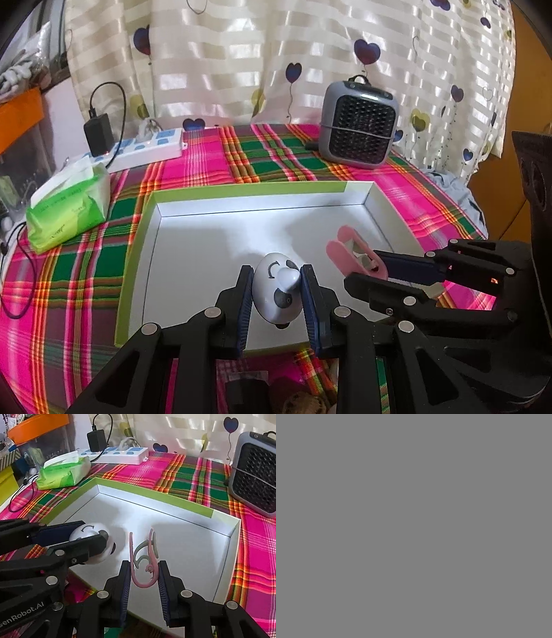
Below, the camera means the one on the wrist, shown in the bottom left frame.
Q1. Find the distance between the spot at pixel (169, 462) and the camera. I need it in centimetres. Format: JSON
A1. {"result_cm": 36.0}

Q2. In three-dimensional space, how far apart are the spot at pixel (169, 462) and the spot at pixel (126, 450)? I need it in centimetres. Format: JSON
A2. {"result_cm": 12.1}

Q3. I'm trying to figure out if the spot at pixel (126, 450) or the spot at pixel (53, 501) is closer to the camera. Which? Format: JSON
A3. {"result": "spot at pixel (53, 501)"}

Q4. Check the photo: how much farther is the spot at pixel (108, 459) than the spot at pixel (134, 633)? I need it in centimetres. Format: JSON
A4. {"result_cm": 27.7}

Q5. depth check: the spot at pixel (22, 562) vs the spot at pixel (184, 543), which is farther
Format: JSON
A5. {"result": "spot at pixel (184, 543)"}

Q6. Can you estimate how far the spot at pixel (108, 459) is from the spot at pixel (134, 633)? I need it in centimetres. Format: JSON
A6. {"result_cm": 39.6}

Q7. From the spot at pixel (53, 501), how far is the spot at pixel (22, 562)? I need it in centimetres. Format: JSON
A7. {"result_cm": 25.1}

